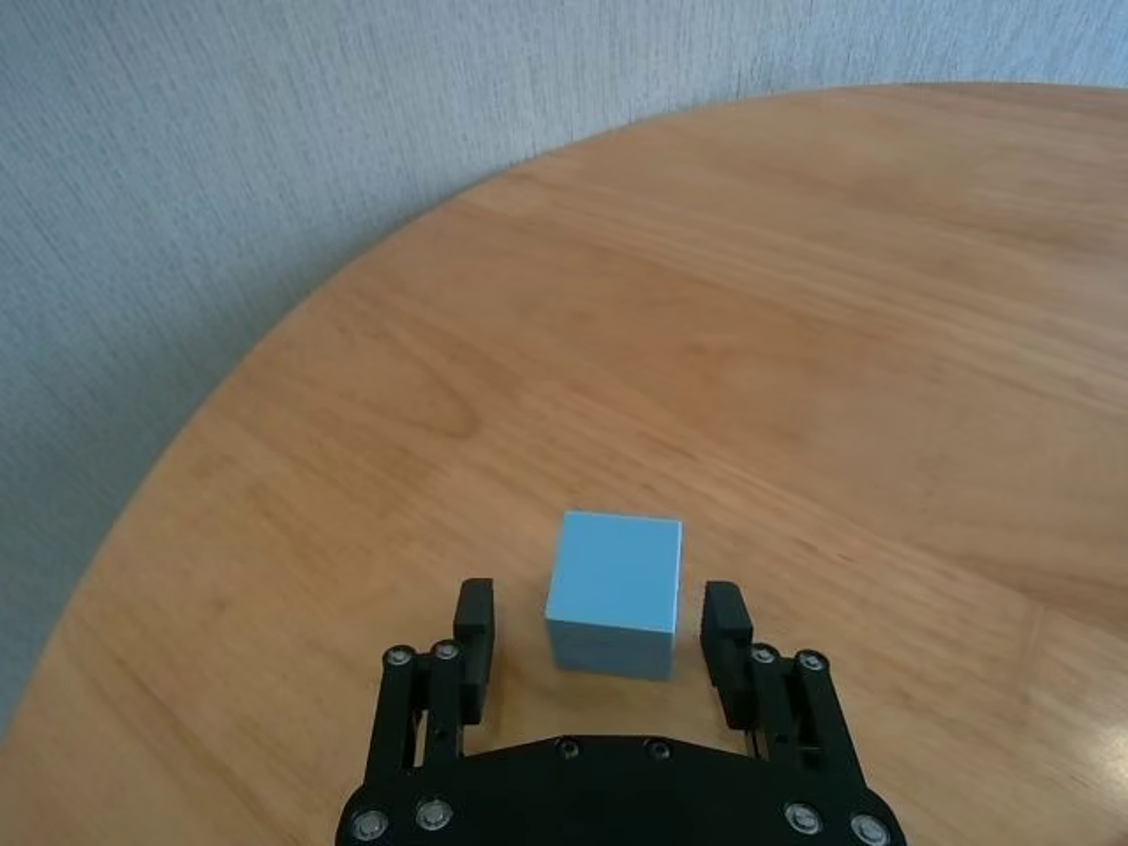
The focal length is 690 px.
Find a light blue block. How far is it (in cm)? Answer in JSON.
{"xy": [615, 591], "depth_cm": 16.0}
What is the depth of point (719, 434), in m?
0.225
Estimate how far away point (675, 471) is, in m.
0.217
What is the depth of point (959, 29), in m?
0.421
